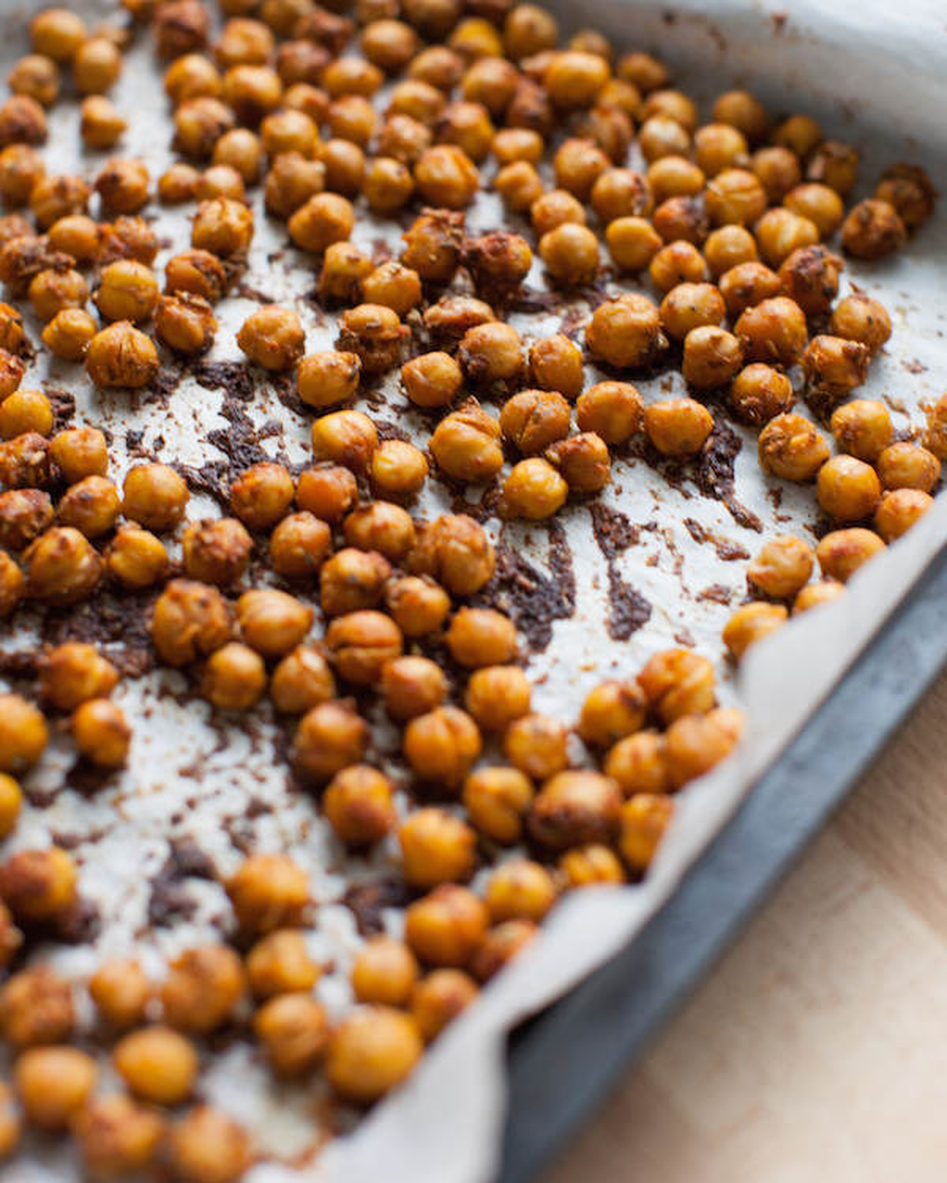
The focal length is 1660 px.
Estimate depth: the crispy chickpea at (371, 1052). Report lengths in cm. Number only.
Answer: 16.2
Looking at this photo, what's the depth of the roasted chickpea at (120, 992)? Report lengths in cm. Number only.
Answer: 16.6
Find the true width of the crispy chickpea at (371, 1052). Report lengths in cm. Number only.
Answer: 0.8
